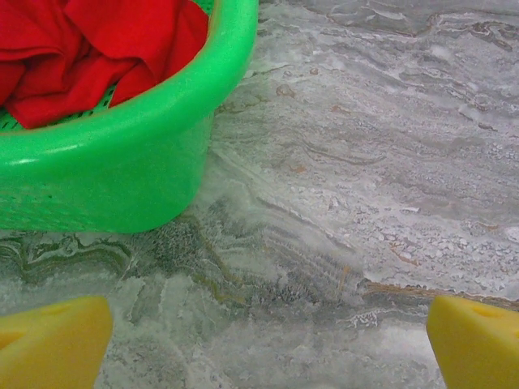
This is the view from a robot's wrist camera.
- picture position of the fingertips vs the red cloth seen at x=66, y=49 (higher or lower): lower
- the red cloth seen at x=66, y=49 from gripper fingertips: 22.6 centimeters
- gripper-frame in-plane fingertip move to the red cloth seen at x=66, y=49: left 13.8 centimeters and up 6.9 centimeters
